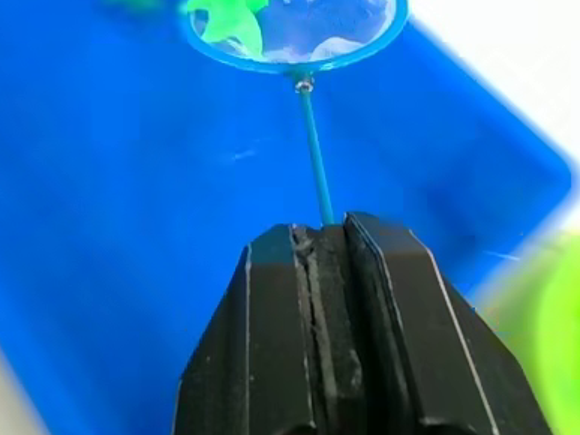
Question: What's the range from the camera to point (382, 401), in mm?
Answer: Estimated at 63 millimeters.

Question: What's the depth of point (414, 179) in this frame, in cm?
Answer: Close to 25.9 centimeters.

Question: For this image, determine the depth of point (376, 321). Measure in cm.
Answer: It's 6.7 centimeters away.

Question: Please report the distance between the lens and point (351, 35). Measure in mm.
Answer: Its depth is about 186 millimeters.

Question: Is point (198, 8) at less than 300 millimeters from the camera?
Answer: yes

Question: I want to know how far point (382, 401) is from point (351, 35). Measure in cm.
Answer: The distance is about 14.6 centimeters.

